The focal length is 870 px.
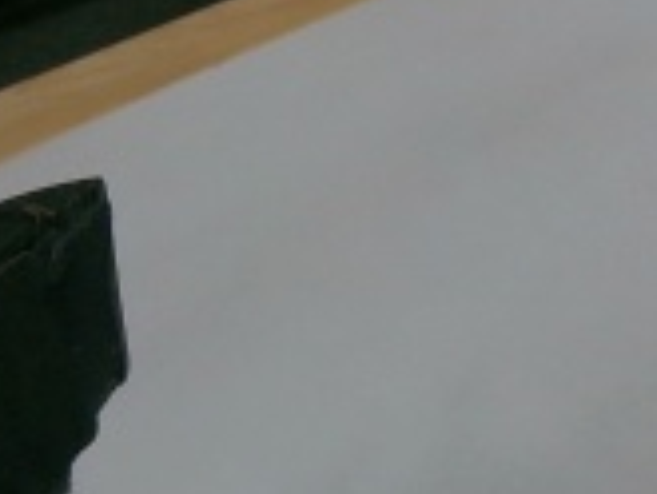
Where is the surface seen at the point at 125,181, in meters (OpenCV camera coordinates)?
(-0.090, -0.031, 0.411)

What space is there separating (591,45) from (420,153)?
0.130m

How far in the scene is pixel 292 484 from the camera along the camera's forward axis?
0.284 meters

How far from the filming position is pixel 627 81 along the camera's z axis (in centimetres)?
42.1

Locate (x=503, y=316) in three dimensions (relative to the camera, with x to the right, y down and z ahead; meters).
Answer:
(0.066, 0.026, 0.322)

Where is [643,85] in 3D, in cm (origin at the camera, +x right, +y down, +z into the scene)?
(16.0, -8.2, 41.8)

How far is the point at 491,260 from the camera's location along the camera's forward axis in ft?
1.126

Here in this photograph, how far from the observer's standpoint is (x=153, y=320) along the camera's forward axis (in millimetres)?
345

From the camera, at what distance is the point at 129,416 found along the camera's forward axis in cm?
31.3

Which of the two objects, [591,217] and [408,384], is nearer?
[408,384]

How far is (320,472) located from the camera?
11.26 inches

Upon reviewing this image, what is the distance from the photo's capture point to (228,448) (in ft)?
0.978

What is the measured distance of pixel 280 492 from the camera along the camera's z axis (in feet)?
0.931

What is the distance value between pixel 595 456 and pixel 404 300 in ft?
0.311

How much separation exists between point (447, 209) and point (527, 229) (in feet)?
0.118

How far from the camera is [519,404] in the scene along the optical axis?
0.293m

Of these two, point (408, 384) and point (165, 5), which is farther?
point (165, 5)

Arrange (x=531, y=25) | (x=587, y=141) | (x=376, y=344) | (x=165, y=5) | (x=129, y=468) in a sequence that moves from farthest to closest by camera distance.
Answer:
(x=165, y=5), (x=531, y=25), (x=587, y=141), (x=376, y=344), (x=129, y=468)

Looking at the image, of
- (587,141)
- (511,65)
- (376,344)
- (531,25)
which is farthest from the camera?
(531,25)

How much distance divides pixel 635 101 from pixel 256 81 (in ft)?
0.642

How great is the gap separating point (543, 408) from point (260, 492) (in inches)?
3.77

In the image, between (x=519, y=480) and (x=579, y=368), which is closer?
(x=519, y=480)

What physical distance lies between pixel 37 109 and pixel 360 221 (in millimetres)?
229
